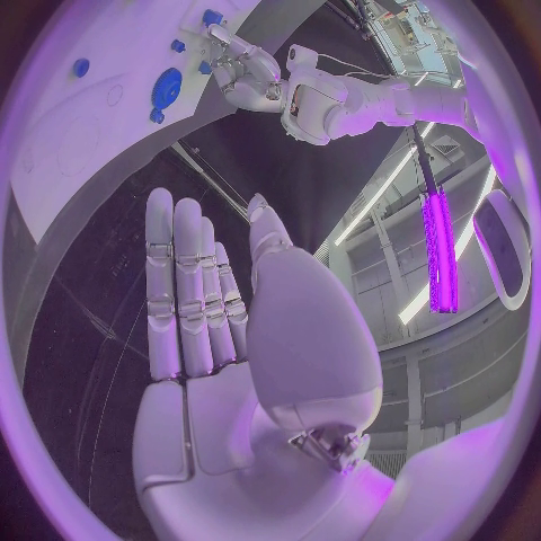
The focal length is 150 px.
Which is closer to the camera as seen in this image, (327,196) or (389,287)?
(327,196)

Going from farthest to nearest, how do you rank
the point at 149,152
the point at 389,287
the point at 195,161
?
1. the point at 389,287
2. the point at 195,161
3. the point at 149,152

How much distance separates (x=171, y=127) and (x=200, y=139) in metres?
0.829

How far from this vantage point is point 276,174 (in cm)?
109.9

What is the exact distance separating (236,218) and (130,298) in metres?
0.734

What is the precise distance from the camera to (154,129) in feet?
0.637

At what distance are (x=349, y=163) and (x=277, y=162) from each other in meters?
0.636

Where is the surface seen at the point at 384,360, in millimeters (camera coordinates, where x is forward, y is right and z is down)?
(1329, 1378, 834)

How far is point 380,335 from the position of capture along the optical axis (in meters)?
2.061

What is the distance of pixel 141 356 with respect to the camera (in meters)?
0.499

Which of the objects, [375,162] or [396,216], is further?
[396,216]

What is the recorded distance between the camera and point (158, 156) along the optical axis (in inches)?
25.54

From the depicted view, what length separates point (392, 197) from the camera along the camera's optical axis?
7.964ft

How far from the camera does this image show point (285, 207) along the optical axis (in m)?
1.269

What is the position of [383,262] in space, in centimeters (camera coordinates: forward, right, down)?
(232.0, 217.7, -12.1)

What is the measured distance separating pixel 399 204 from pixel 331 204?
96.24 inches

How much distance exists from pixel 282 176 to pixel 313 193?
30.8 cm

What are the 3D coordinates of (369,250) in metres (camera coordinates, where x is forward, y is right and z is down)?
(2.550, 2.001, -0.302)

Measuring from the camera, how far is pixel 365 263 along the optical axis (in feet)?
8.410

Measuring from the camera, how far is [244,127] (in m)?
0.876

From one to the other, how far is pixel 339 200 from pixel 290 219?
19.49 inches

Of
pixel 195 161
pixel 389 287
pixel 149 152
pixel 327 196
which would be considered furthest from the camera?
pixel 389 287

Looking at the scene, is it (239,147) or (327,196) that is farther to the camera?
(327,196)
